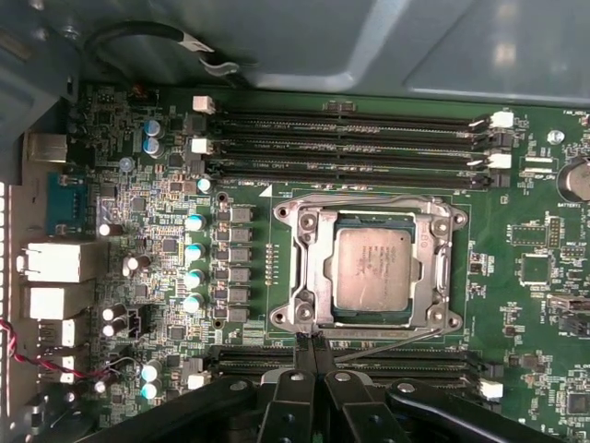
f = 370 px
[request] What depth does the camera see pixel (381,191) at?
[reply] 7.7 inches.
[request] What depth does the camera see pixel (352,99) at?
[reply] 7.6 inches.
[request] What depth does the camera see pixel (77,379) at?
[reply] 7.2 inches.
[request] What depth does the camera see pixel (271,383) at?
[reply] 4.5 inches.
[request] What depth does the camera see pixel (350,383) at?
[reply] 4.3 inches.
